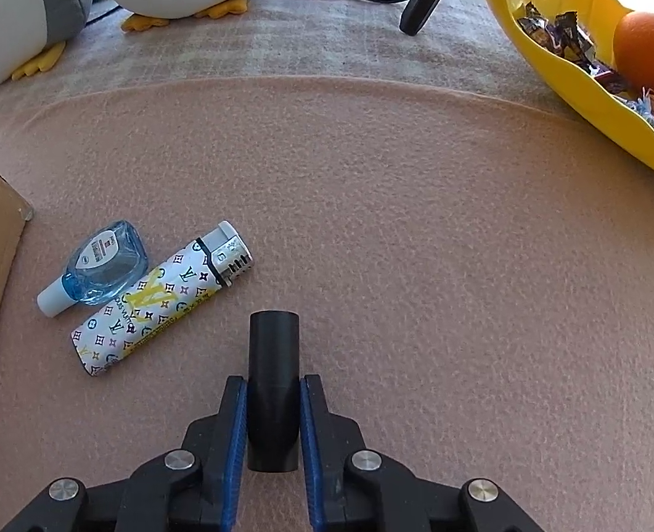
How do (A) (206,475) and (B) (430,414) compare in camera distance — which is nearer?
(A) (206,475)

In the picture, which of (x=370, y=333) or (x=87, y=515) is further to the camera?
(x=370, y=333)

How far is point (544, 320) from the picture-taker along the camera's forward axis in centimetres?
14.1

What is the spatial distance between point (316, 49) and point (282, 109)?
63mm

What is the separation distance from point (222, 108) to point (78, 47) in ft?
0.631

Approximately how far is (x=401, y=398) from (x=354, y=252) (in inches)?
2.33

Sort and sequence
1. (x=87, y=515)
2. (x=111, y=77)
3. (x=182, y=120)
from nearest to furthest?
1. (x=87, y=515)
2. (x=182, y=120)
3. (x=111, y=77)

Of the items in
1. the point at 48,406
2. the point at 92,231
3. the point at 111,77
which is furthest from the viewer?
the point at 111,77

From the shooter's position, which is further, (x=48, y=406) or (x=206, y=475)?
(x=48, y=406)

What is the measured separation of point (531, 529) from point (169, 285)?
5.41 inches

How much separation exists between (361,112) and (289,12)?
0.125 m

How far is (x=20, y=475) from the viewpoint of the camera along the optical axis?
0.107m

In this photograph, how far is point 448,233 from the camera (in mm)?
156

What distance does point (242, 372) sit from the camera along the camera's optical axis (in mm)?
132

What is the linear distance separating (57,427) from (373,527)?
13.4 cm

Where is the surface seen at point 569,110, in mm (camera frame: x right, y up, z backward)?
(161, 101, -196)

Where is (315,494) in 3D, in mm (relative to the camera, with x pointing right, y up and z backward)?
(-1, -48, -71)

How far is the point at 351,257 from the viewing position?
0.151 meters

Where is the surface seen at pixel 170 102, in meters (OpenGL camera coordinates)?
(-0.087, 0.096, -0.191)

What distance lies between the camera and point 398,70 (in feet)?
0.671

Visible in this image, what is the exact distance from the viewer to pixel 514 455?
0.119 meters

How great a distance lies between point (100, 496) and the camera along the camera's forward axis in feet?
0.196

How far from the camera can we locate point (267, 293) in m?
0.145
